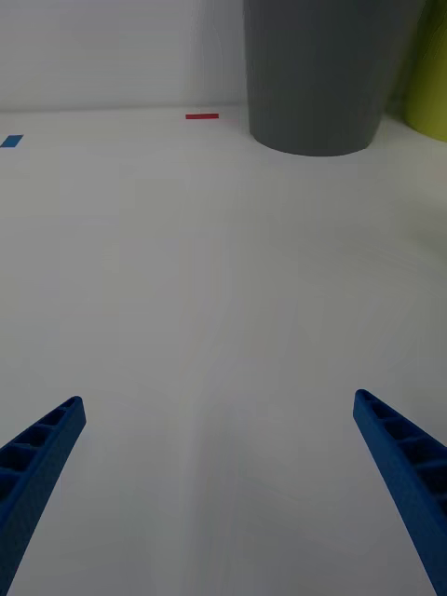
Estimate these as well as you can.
<question>the depth at the gray bin seen at <321, 75> in inches? Format: JSON</question>
<answer>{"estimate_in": 13.8}</answer>
<question>Find the depth of the spot at pixel <157, 114>. Give it in inches. Format: JSON</question>
<answer>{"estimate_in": 20.1}</answer>
<question>Let me check the distance from the spot at pixel <117, 365> to the gray bin seen at <321, 75>. Give it in inches. Format: JSON</question>
<answer>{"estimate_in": 13.0}</answer>
